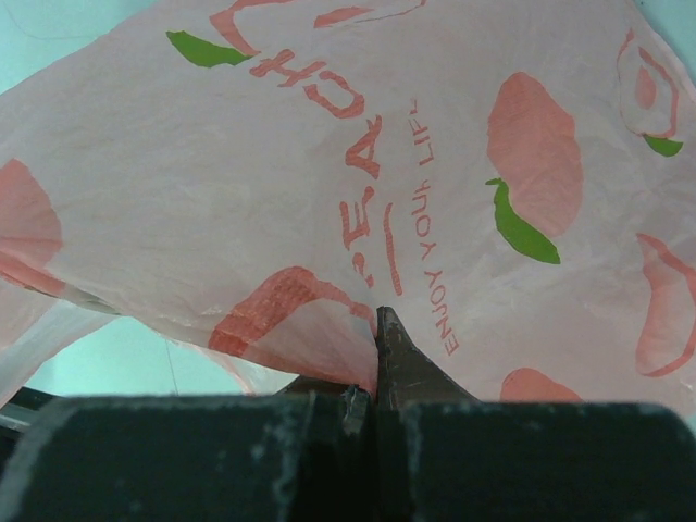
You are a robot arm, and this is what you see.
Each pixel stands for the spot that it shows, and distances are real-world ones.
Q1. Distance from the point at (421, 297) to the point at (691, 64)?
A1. Approximately 8.3 inches.

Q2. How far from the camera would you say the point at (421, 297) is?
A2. Approximately 10.0 inches.

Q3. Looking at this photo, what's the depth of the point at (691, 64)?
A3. Approximately 10.3 inches.

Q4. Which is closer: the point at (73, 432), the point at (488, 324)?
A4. The point at (73, 432).

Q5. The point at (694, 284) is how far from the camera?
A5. Approximately 10.1 inches.

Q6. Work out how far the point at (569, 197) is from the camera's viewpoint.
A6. Approximately 10.4 inches.

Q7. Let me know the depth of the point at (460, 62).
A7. Approximately 10.1 inches.

